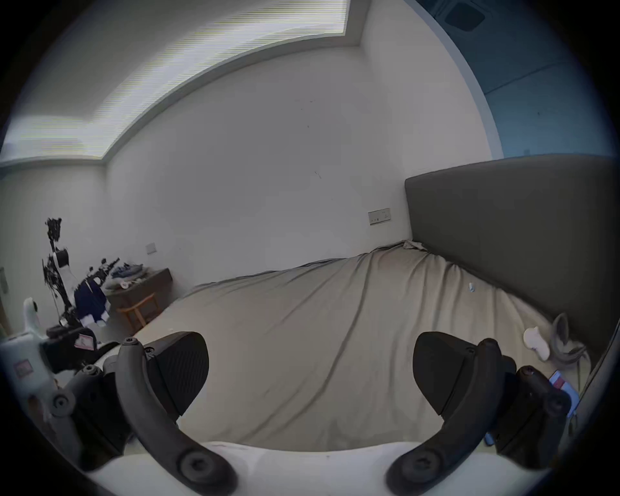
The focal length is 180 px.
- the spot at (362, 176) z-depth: 1.260 metres
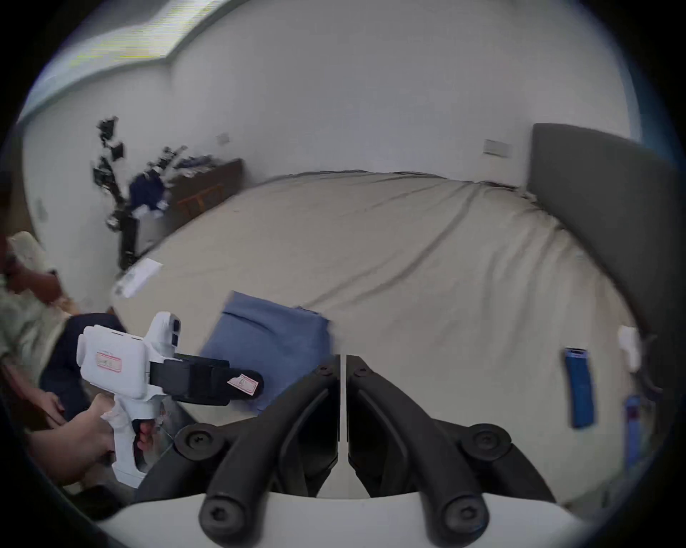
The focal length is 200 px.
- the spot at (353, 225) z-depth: 0.622 metres
